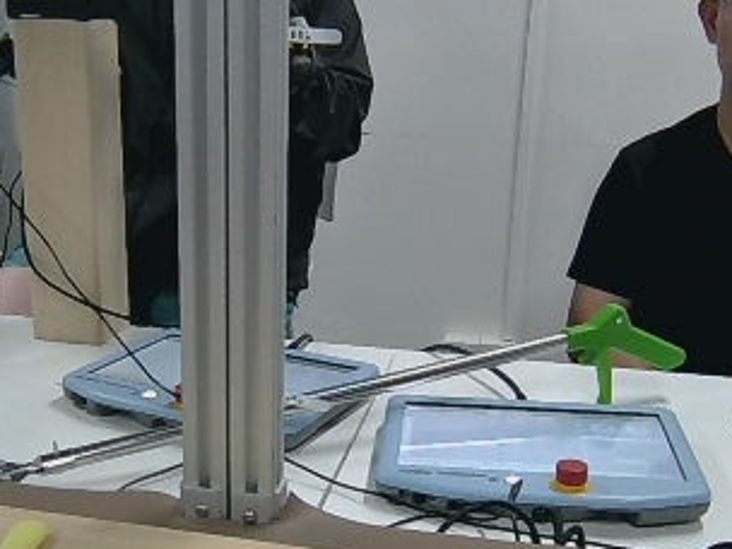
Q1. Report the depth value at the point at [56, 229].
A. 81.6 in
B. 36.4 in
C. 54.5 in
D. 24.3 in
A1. C

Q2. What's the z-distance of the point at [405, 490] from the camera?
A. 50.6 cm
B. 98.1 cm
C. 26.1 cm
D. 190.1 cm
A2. B

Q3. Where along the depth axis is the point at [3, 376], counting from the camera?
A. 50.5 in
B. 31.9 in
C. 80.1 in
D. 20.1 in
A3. A

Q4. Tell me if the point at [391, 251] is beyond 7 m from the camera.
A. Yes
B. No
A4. B

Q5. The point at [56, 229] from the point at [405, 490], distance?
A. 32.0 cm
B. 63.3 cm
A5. B

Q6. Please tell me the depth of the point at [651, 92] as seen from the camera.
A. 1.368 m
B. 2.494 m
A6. B

